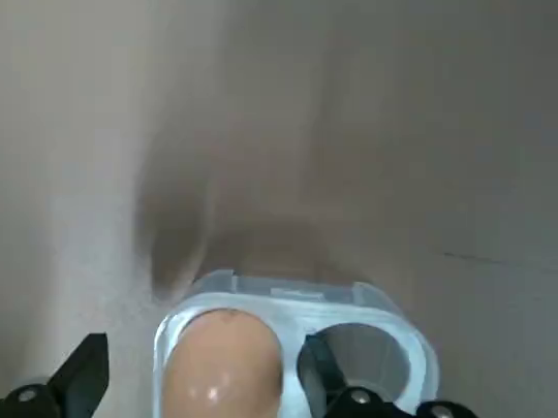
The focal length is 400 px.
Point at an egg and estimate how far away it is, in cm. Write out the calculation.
Position in the image: (218, 387)
Opposite edges: (163, 383), (282, 383)
Span in pixels = 282 − 163 = 119 px
Physical span ≈ 3.9 cm
Distance = focal length × physical span / span in pixels = 400 × 3.9 / 119 = 13.1 cm
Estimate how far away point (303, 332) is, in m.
0.15
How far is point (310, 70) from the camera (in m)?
0.16
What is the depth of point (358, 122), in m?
0.16
